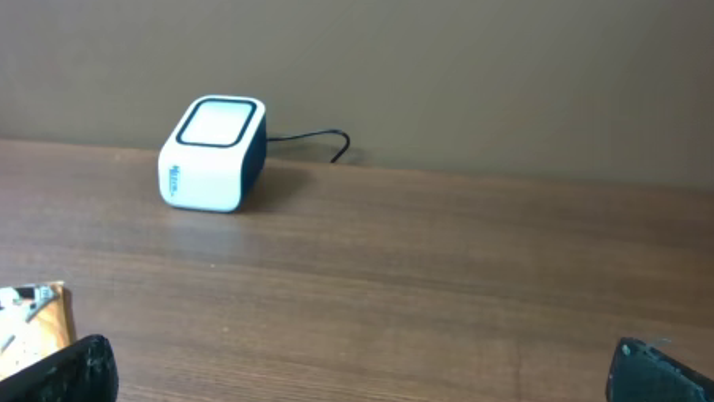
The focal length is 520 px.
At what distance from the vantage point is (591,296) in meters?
0.416

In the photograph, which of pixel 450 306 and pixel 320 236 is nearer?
pixel 450 306

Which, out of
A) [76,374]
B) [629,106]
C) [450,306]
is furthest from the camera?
[629,106]

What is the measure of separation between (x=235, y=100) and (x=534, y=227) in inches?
13.76

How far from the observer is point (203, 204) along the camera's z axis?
525 millimetres

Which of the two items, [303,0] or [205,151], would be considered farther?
[303,0]

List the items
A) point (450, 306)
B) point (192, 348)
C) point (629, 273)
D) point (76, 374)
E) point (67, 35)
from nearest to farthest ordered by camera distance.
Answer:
point (76, 374)
point (192, 348)
point (450, 306)
point (629, 273)
point (67, 35)

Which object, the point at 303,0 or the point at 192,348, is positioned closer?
the point at 192,348

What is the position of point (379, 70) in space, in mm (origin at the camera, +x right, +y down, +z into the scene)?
(26, -152, 589)

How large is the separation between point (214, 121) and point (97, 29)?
22.1cm

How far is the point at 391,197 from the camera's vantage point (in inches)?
22.17

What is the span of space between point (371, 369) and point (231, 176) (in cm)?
25.1

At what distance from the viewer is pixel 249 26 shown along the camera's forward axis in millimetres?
589

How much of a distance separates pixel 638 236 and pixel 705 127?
0.175m

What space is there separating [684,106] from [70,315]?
2.057 feet

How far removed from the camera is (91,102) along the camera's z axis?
67.0 cm

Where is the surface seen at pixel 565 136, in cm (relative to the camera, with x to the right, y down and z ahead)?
(24.3, -7.5, 59.1)

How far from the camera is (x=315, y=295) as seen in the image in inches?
16.30

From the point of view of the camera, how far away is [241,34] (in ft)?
1.952

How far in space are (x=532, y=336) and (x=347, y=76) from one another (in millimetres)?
359

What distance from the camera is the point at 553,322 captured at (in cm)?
38.9

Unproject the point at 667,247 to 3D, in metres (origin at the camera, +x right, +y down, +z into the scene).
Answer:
(0.292, 0.044, 0.479)

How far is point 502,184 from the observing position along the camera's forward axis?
59.6cm
